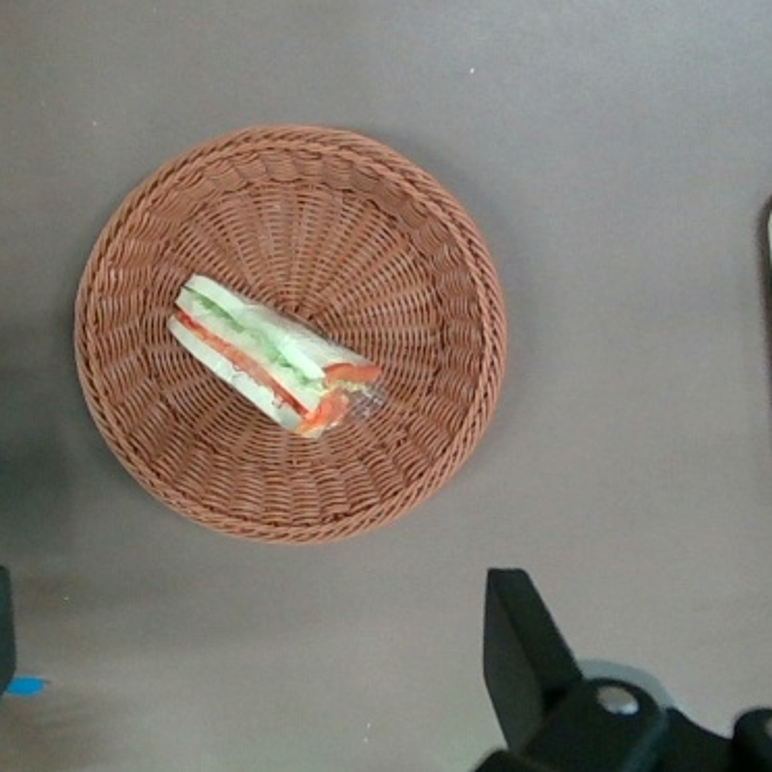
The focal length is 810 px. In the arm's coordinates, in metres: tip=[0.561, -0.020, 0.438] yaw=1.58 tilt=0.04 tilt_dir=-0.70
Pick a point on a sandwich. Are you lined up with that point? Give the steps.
Sandwich: pixel (268, 362)
Going straight down, the gripper lands at: (309, 283)
Error right in the image ~ -0.023 m
Error up in the image ~ -0.037 m
Image right, in the arm's axes = (cos(yaw), sin(yaw)) = (cos(1.58), sin(1.58)) = (-0.009, 1.000)
Image up, in the arm's axes = (-sin(yaw), cos(yaw)) = (-1.000, -0.009)
Move = error right * image right + error up * image up = -0.023 * (-0.009, 1.000) + (-0.037) * (-1.000, -0.009) = (0.037, -0.023) m
New position = tip + move = (0.561, -0.020) + (0.037, -0.023) = (0.598, -0.043) m
Distance to move = sqrt(0.037**2 + (-0.023)**2) = 0.044 m
Lined up (within 0.02 m)? 0.044 >= 0.02, so no
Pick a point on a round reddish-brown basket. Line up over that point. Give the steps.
Round reddish-brown basket: pixel (416, 231)
Going straight down, the gripper lands at: (309, 283)
Error right in the image ~ 0.074 m
Error up in the image ~ 0.037 m
Image right, in the arm's axes = (cos(yaw), sin(yaw)) = (cos(1.58), sin(1.58)) = (-0.009, 1.000)
Image up, in the arm's axes = (-sin(yaw), cos(yaw)) = (-1.000, -0.009)
Move = error right * image right + error up * image up = 0.074 * (-0.009, 1.000) + 0.037 * (-1.000, -0.009) = (-0.038, 0.074) m
New position = tip + move = (0.561, -0.020) + (-0.038, 0.074) = (0.523, 0.054) m
Distance to move = sqrt((-0.038)**2 + 0.074**2) = 0.083 m
Lined up to begin with (within 0.02 m)? 0.083 >= 0.02, so no
